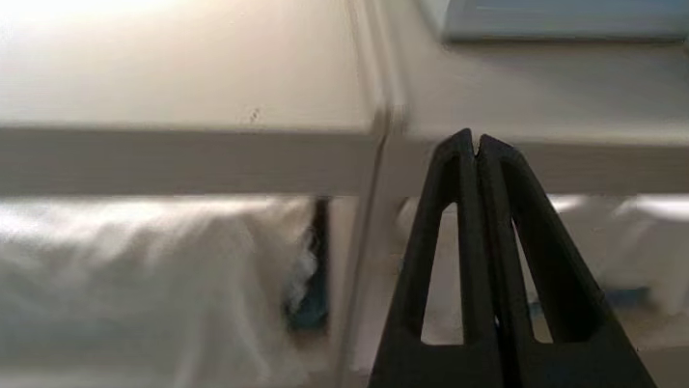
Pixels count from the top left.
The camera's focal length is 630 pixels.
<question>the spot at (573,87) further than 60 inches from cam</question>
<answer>no</answer>
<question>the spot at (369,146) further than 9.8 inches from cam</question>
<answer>yes</answer>
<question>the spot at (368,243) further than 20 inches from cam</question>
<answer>yes</answer>
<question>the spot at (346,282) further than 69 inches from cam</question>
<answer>no</answer>
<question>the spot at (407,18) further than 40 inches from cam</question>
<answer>no</answer>
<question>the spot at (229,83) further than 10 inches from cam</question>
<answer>yes</answer>
